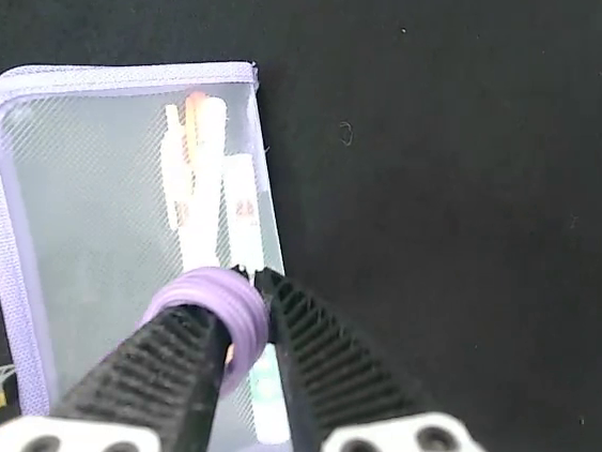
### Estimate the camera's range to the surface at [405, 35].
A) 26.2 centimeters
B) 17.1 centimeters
A) 26.2 centimeters

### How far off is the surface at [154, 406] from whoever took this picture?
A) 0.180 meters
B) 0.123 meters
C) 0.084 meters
C) 0.084 meters

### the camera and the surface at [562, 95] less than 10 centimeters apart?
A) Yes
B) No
B) No

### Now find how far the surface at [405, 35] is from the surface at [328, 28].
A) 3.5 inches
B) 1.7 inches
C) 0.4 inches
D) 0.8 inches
B) 1.7 inches

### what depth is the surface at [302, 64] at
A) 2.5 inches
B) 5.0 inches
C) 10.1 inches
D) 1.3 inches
C) 10.1 inches

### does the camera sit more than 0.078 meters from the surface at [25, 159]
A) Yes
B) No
A) Yes

